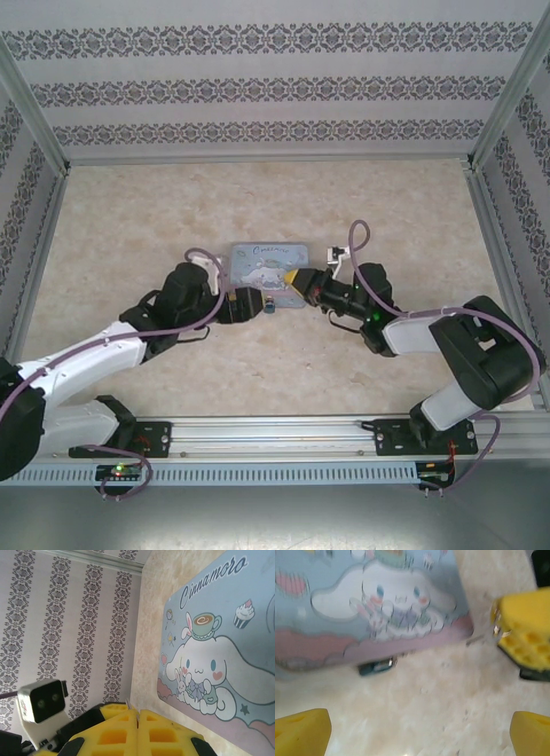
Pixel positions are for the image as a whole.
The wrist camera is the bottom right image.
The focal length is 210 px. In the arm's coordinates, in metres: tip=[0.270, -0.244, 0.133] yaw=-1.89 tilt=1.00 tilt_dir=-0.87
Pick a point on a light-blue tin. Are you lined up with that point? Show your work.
Light-blue tin: at (358, 593)
Spot straight below the gripper: (332, 719)
Error right in the picture: about -0.019 m (measured in the arm's xy plane; from this camera angle, the point appears right of the landing spot)
Error up in the picture: about 0.080 m
Picture right, in the arm's axes = (cos(yaw), sin(yaw)) = (cos(-1.89), sin(-1.89)) = (-0.314, -0.949)
Picture up, in the arm's axes = (-sin(yaw), cos(yaw)) = (0.949, -0.314)
Move = error right * picture right + error up * picture up = -0.019 * (-0.314, -0.949) + 0.080 * (0.949, -0.314) = (0.082, -0.007) m
Target = tip + move = (0.270, -0.244) + (0.082, -0.007) = (0.352, -0.251) m
Length of the move = sqrt(0.082^2 + (-0.007)^2) = 0.082 m
Lined up (within 0.02 m)? 0.082 >= 0.02, so no
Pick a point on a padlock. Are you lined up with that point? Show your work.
Padlock: at (375, 667)
Spot straight below the gripper: (332, 719)
Error right in the picture: about 0.022 m
Error up in the picture: about 0.044 m
Picture right, in the arm's axes = (cos(yaw), sin(yaw)) = (cos(-1.89), sin(-1.89)) = (-0.314, -0.949)
Picture up, in the arm's axes = (-sin(yaw), cos(yaw)) = (0.949, -0.314)
Move = error right * picture right + error up * picture up = 0.022 * (-0.314, -0.949) + 0.044 * (0.949, -0.314) = (0.035, -0.035) m
Target = tip + move = (0.270, -0.244) + (0.035, -0.035) = (0.305, -0.279) m
Length of the move = sqrt(0.035^2 + (-0.035)^2) = 0.049 m
Lined up (within 0.02 m)? 0.049 >= 0.02, so no
